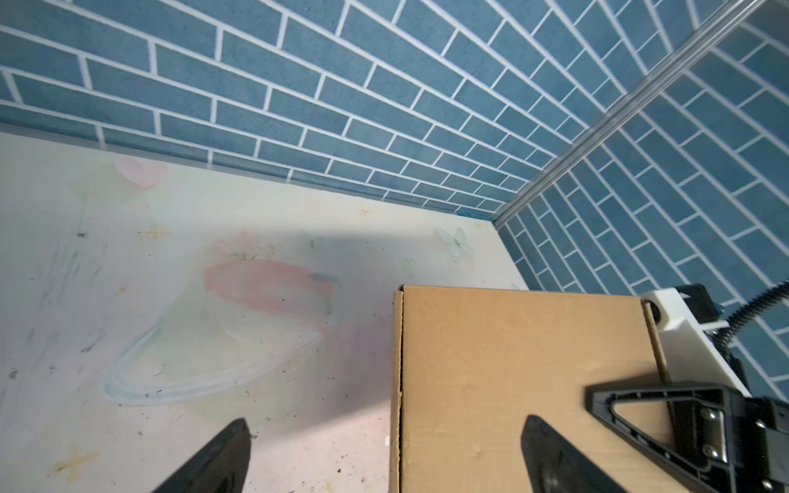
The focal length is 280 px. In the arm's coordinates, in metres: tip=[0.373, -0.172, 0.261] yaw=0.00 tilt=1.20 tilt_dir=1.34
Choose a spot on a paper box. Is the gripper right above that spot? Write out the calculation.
Paper box: at (512, 362)
Where the gripper would land: (245, 481)
Gap right in the picture: about 0.132 m
Gap up in the picture: about 0.057 m
Picture right, in the arm's axes = (cos(yaw), sin(yaw)) = (cos(0.00), sin(0.00)) = (1.000, 0.000)
Picture up, in the arm's axes = (-sin(yaw), cos(yaw)) = (0.000, 1.000)
Move = gap right * picture right + gap up * picture up = 0.132 * (1.000, 0.000) + 0.057 * (0.000, 1.000) = (0.132, 0.057) m
New position = tip + move = (0.373, -0.172) + (0.132, 0.057) = (0.505, -0.115) m
Distance to move = sqrt(0.132^2 + 0.057^2) = 0.144 m
Lined up (within 0.02 m)? 0.144 >= 0.02, so no
